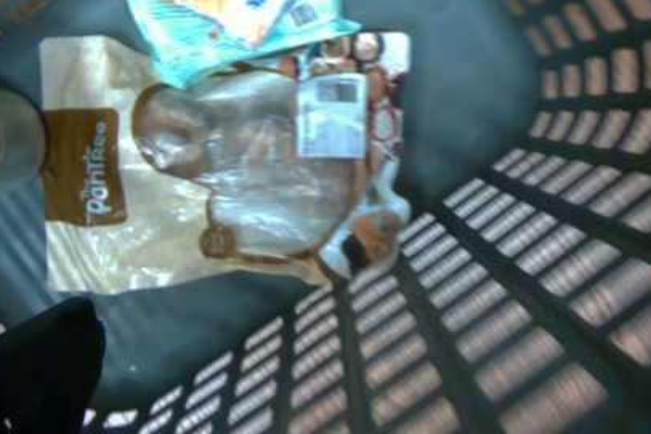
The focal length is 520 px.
Determine the left-right offset of the pale green packet from the fingertips. Left: 100 millimeters
Compute the distance from the fingertips to the white label at (331, 95). 225 millimeters
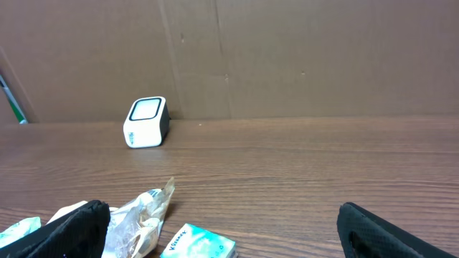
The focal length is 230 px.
Determine the left-right offset of the green packet at (195, 243) from the fingertips. Left: 37 millimeters
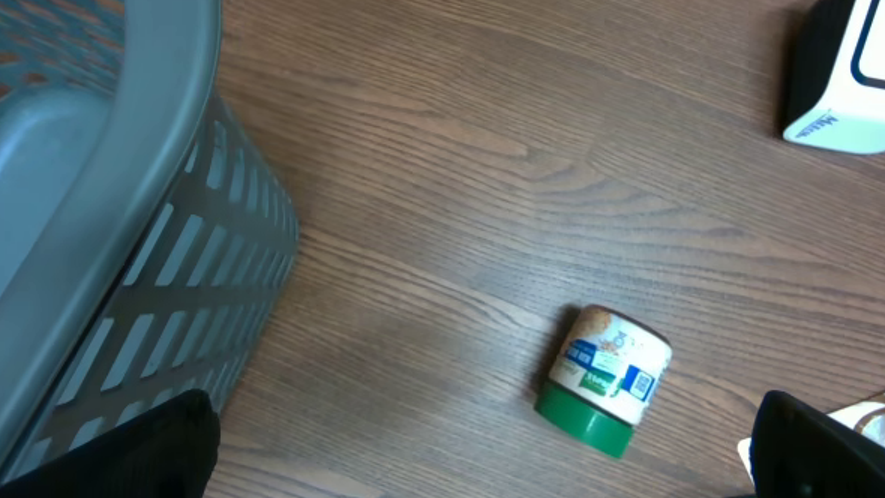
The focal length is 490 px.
Determine the left-right offset of the jar from the fingertips. Right: 96 millimeters
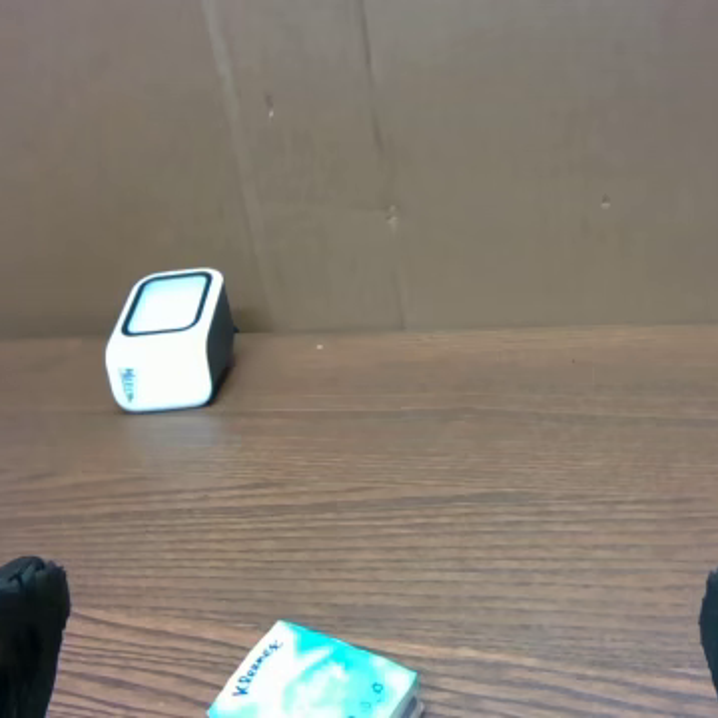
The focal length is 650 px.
Determine the left-right offset of the pale green packet from the fingertips. Left: 36 millimeters
